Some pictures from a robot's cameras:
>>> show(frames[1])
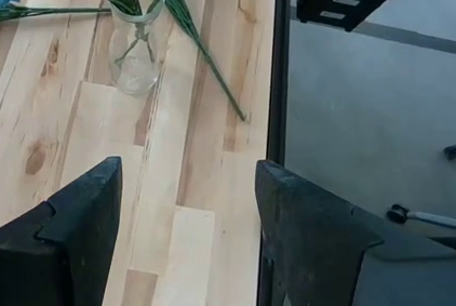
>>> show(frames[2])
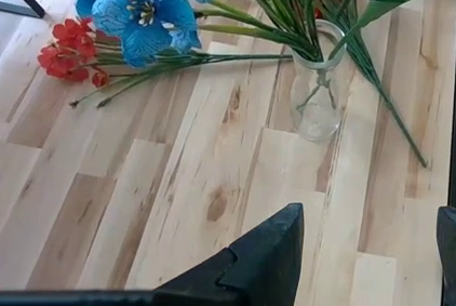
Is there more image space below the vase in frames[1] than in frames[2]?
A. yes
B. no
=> A
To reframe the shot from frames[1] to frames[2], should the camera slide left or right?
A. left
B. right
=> A
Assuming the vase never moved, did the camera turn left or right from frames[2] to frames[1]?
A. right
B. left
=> A
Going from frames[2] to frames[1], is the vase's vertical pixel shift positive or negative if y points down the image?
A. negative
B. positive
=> A
